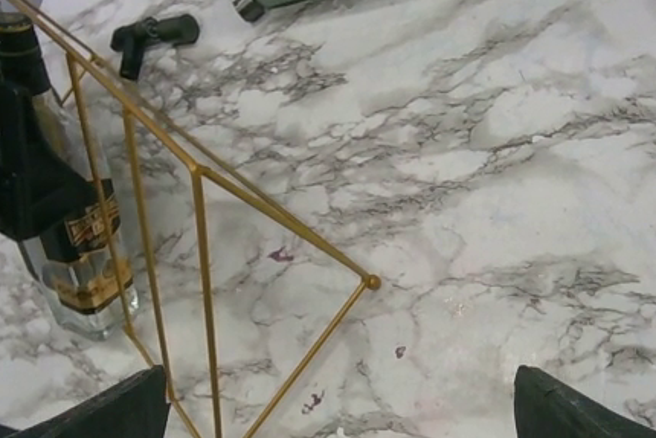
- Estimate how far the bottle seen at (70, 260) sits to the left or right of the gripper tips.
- 9.2 inches left
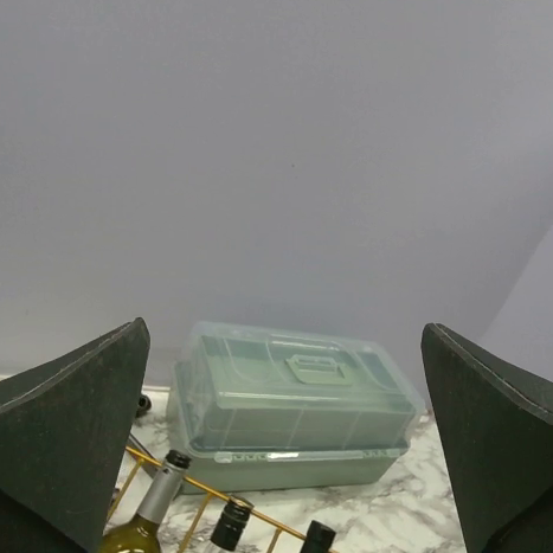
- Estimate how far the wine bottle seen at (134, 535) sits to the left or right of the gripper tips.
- 6.4 inches left
